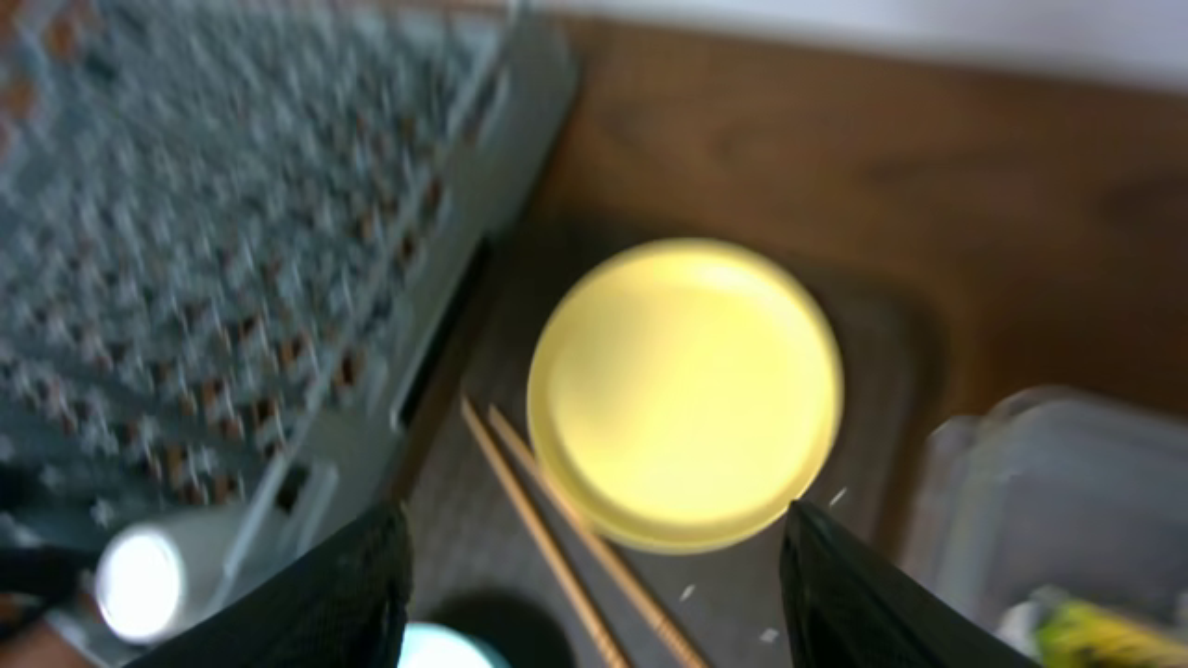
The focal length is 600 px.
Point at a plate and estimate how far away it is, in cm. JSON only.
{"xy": [687, 373], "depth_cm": 38.0}
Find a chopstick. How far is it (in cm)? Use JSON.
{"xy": [576, 592], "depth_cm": 35.4}
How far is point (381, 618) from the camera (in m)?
0.084
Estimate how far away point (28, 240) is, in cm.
56.6
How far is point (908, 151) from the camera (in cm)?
39.7
